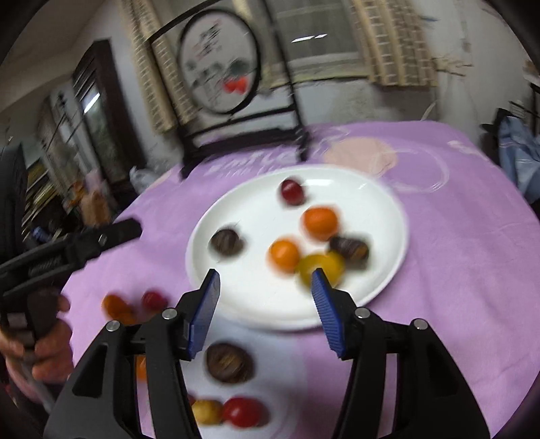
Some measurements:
Please give distance of the spot at (145, 172) from the spot at (359, 216). In inches, please. Just the number.
49.9
In this picture, how far from the camera is the spot at (362, 207) in inches? Just the number.
9.7
What's the range from the camera to the spot at (145, 172) in inches? Just the number.
43.7
What's the range from the camera to the spot at (238, 110) in inches? Just the number.
17.2
